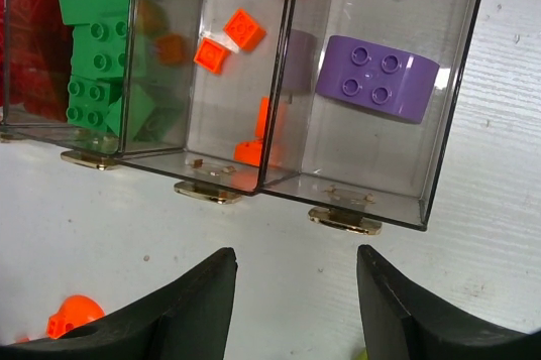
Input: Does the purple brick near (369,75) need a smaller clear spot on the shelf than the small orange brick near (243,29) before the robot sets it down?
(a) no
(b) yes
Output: a
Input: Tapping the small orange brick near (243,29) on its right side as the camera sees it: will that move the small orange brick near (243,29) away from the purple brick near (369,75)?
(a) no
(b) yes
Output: b
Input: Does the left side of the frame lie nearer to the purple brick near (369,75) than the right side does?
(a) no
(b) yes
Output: a
